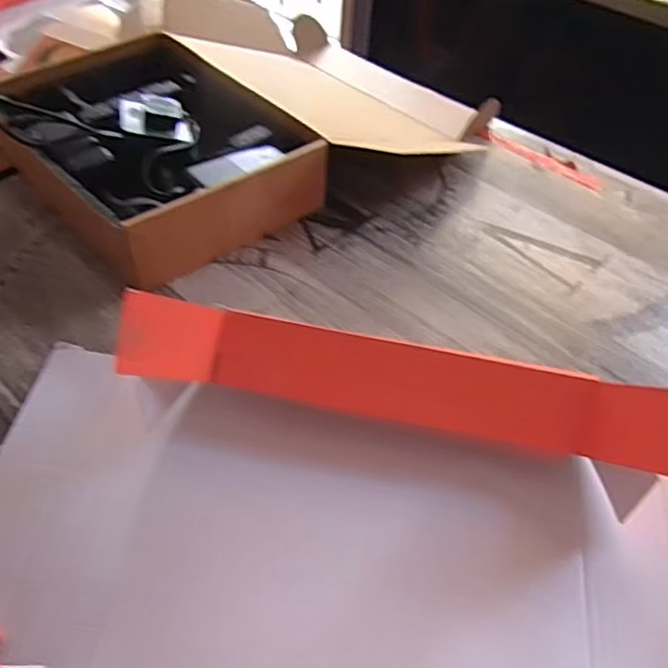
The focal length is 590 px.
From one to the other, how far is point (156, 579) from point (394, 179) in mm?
573

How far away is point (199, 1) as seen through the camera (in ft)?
3.086

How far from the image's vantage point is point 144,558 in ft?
1.365

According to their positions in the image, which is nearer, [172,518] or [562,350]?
[172,518]

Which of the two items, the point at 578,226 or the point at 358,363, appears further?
the point at 578,226

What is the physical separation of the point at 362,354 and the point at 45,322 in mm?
325

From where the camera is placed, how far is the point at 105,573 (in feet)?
1.362

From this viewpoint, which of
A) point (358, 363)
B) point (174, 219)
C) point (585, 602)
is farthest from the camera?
point (174, 219)

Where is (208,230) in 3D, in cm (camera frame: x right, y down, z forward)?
(-13.7, -10.5, 65.6)

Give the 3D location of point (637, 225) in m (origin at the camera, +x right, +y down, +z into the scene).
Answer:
(0.366, -0.124, 0.753)

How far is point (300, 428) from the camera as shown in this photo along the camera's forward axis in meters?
0.548

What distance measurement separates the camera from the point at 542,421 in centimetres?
52.9

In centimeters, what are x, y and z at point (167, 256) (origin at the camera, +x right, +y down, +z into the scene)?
(-17.6, -7.5, 63.1)

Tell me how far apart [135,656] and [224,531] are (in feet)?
0.360

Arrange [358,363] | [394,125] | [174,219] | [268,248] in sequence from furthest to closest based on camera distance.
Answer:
[394,125]
[268,248]
[174,219]
[358,363]

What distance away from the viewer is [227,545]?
445 mm

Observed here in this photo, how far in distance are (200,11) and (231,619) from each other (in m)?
0.872

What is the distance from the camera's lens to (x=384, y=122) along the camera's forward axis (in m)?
0.835

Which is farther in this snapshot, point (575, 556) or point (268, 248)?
point (268, 248)

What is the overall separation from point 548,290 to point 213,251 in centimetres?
37.1

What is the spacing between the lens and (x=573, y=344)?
0.612 metres

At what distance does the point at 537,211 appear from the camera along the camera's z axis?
765mm

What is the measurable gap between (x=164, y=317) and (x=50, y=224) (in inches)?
14.03
